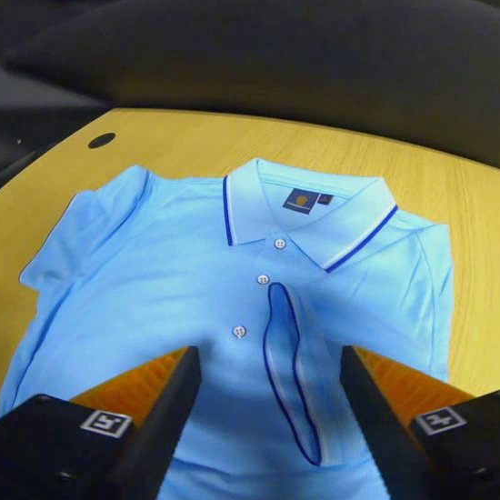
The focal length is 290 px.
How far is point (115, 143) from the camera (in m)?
0.43
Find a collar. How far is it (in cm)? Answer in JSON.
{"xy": [332, 236], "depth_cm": 25.0}
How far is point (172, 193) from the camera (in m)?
0.31
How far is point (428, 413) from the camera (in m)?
0.07
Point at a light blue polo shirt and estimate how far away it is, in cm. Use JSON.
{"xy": [267, 265], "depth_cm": 23.7}
